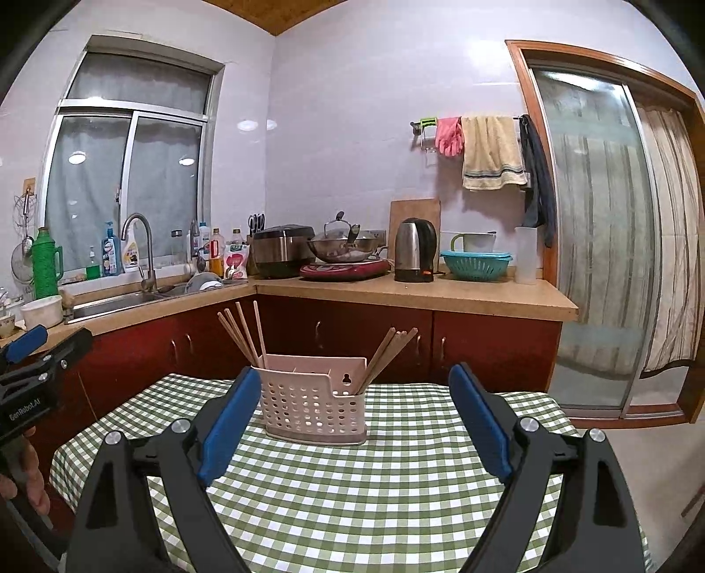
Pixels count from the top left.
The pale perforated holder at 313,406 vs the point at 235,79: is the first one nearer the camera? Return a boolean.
true
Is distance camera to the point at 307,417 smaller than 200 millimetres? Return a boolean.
false
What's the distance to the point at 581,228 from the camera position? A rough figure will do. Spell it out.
one thousand eight millimetres
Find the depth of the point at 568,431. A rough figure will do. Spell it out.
three hundred forty-four millimetres
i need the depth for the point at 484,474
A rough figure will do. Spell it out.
three hundred eleven millimetres
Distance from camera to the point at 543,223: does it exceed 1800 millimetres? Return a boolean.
false
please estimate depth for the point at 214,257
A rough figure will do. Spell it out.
one thousand two hundred seventy-one millimetres
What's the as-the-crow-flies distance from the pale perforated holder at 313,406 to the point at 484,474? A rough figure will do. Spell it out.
two hundred ninety-four millimetres
